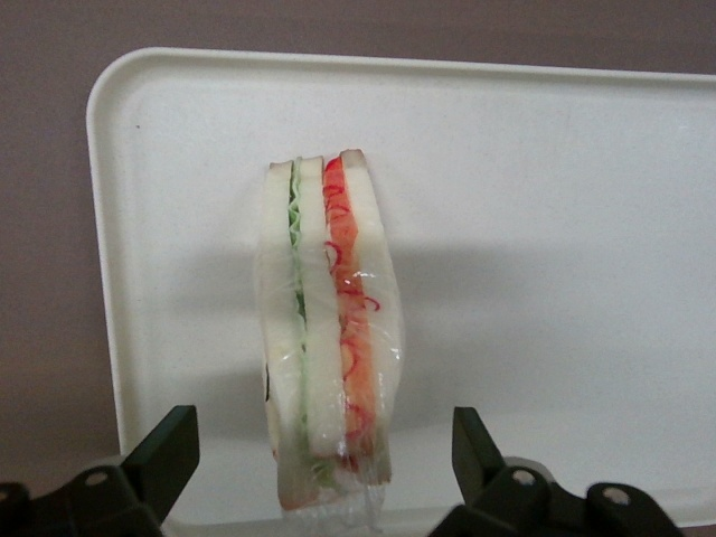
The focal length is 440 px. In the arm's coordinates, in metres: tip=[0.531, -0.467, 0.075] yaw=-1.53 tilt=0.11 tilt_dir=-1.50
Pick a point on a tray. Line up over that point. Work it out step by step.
Tray: pixel (548, 195)
Going straight down, the gripper lands at: (328, 413)
Error right in the picture ≈ 0.123 m
Error up in the picture ≈ 0.080 m
Picture right, in the arm's axes = (cos(yaw), sin(yaw)) = (cos(-1.53), sin(-1.53)) = (0.041, -0.999)
Picture up, in the arm's axes = (-sin(yaw), cos(yaw)) = (0.999, 0.041)
Move = error right · picture right + error up · picture up = 0.123 · (0.041, -0.999) + 0.080 · (0.999, 0.041) = (0.085, -0.120) m
Goal = tip + move = (0.531, -0.467) + (0.085, -0.120) = (0.616, -0.587) m
Distance to move = √(0.085² + (-0.120)²) = 0.147 m
Lined up before moving (within 0.02 m)? 0.147 ≥ 0.02, so no
